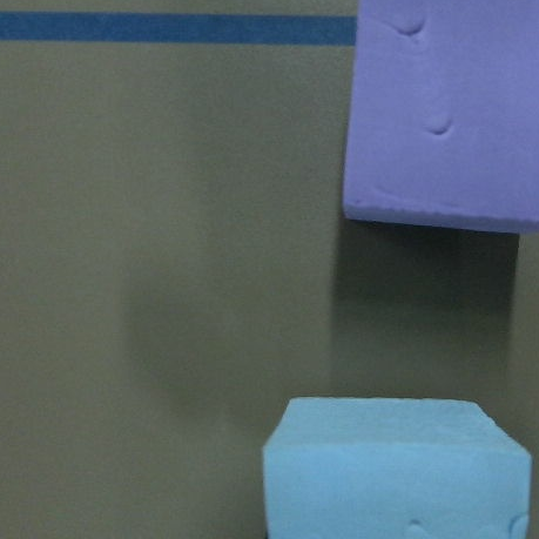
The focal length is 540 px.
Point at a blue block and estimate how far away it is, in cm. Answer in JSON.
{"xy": [395, 465], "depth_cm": 11.7}
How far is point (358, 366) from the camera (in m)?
0.19
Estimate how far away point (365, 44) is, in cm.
12.8
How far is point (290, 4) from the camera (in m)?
0.19
